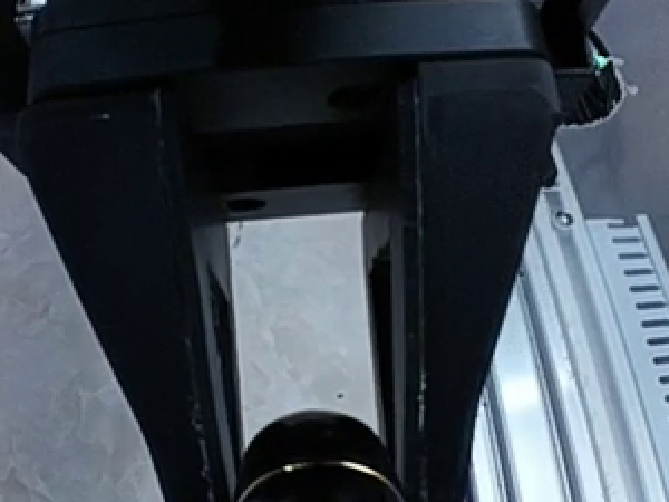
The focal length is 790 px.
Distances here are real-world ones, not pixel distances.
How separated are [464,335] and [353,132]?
0.155ft

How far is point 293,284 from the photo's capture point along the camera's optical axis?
394 mm

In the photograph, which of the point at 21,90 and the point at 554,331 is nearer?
the point at 21,90

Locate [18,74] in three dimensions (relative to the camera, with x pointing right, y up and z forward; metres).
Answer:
(-0.049, 0.028, 0.114)

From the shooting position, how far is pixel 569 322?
0.378m

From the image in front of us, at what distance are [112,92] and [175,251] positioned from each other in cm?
2.2

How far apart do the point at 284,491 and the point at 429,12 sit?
6.2cm

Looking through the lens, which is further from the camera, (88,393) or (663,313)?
(663,313)

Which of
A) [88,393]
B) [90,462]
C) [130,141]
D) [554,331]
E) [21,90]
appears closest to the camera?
[130,141]

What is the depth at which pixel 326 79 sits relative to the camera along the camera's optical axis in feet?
0.334

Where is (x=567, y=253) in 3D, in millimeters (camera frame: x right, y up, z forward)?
(124, -1, 407)

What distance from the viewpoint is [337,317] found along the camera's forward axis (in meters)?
0.382

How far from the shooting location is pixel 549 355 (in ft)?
1.208

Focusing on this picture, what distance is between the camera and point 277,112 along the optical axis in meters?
0.109

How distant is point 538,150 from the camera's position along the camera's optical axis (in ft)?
0.321

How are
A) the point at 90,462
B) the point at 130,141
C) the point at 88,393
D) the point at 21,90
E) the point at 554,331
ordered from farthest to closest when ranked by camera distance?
the point at 554,331
the point at 88,393
the point at 90,462
the point at 21,90
the point at 130,141

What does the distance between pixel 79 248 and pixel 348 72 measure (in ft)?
0.135

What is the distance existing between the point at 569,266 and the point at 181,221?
337mm

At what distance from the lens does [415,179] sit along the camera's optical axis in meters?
0.096

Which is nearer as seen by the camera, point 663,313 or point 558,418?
point 558,418

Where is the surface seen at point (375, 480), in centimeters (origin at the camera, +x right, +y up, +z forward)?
(0.5, -2.5, 8.4)

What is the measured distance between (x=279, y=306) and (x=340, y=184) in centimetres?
25.0

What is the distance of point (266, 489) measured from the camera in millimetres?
83
